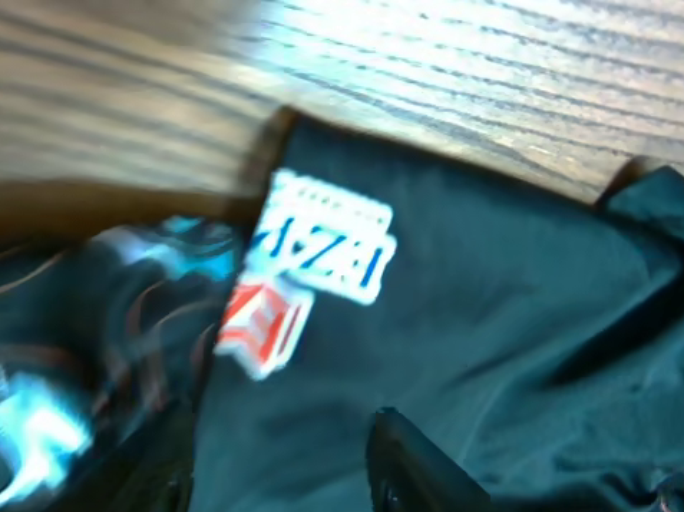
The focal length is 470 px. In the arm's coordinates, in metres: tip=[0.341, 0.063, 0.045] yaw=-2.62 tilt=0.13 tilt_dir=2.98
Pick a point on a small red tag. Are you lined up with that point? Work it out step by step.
Small red tag: pixel (263, 323)
Where the gripper would land: (268, 305)
Offset right in the picture ≈ -0.001 m
Offset up in the picture ≈ -0.006 m
Picture right, in the arm's axes = (cos(yaw), sin(yaw)) = (cos(-2.62), sin(-2.62)) = (-0.867, -0.498)
Picture up, in the arm's axes = (-sin(yaw), cos(yaw)) = (0.498, -0.867)
Move = offset right × picture right + offset up × picture up = -0.001 × (-0.867, -0.498) + (-0.006) × (0.498, -0.867) = (-0.002, 0.006) m
Target = tip + move = (0.341, 0.063) + (-0.002, 0.006) = (0.339, 0.069) m
Distance to move = √((-0.002)² + 0.006²) = 0.006 m
Lined up (within 0.02 m)? 0.006 < 0.02, so yes
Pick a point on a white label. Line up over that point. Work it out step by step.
White label: pixel (327, 237)
Where the gripper would land: (268, 305)
Offset right in the picture ≈ 0.016 m
Offset up in the picture ≈ 0.018 m
Picture right, in the arm's axes = (cos(yaw), sin(yaw)) = (cos(-2.62), sin(-2.62)) = (-0.867, -0.498)
Picture up, in the arm's axes = (-sin(yaw), cos(yaw)) = (0.498, -0.867)
Move = offset right × picture right + offset up × picture up = 0.016 × (-0.867, -0.498) + 0.018 × (0.498, -0.867) = (-0.005, -0.024) m
Target = tip + move = (0.341, 0.063) + (-0.005, -0.024) = (0.336, 0.039) m
Distance to move = √((-0.005)² + (-0.024)²) = 0.025 m
Lined up before moving (within 0.02 m)? 0.025 ≥ 0.02, so no
